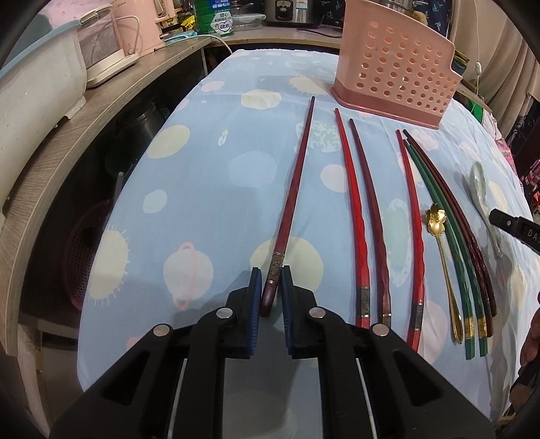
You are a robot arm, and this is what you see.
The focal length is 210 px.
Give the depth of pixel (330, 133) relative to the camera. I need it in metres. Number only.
0.190
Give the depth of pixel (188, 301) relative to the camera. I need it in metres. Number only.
0.114
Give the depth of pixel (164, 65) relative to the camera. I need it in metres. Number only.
0.260
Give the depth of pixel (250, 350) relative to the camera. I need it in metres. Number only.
0.062
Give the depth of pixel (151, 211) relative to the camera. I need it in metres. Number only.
0.147
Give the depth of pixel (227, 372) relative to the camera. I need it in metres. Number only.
0.094
